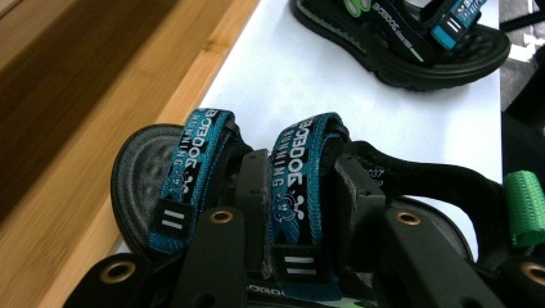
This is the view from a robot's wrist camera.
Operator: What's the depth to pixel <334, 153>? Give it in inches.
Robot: I'd say 3.8 inches.
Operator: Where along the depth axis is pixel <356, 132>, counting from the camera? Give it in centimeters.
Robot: Somewhere near 22.0 centimeters.
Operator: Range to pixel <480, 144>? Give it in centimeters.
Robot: I'd estimate 22.1 centimeters.
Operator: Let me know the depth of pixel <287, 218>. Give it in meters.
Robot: Somewhere near 0.082 meters.
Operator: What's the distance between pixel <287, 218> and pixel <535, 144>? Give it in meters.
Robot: That's roughly 0.389 meters.
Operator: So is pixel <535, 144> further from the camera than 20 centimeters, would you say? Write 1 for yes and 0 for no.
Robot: 1
